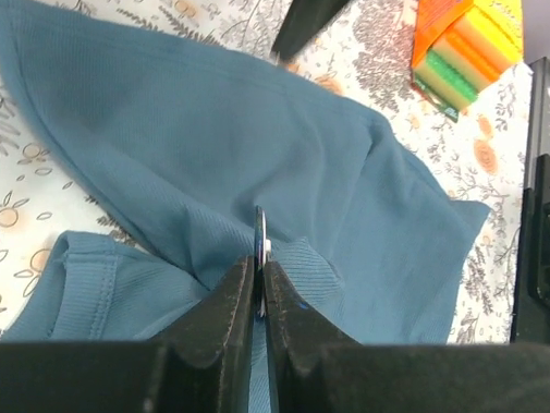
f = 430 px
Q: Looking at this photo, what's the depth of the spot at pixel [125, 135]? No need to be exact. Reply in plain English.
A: Close to 223 millimeters.
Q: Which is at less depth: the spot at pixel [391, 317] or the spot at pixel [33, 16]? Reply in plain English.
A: That's the spot at pixel [33, 16].
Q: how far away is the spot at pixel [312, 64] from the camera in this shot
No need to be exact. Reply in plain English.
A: It's 328 millimeters away.
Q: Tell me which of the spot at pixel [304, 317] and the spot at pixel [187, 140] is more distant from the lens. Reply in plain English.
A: The spot at pixel [187, 140], it's more distant.
